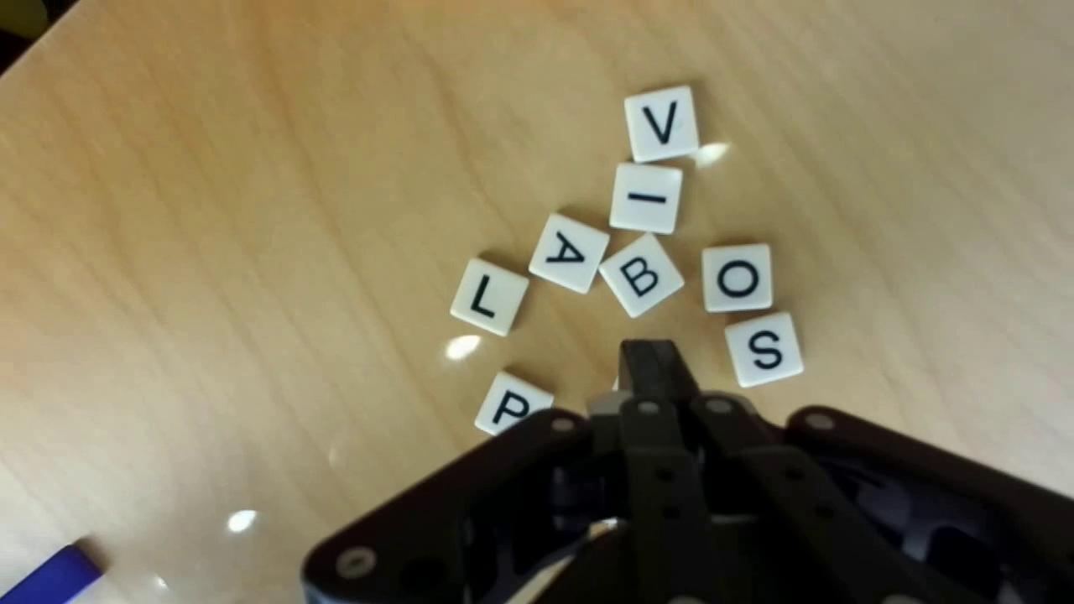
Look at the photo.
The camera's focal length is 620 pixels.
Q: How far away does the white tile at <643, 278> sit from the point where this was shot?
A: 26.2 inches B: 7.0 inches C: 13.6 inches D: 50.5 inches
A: B
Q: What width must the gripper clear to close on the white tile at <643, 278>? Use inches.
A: 0.7 inches
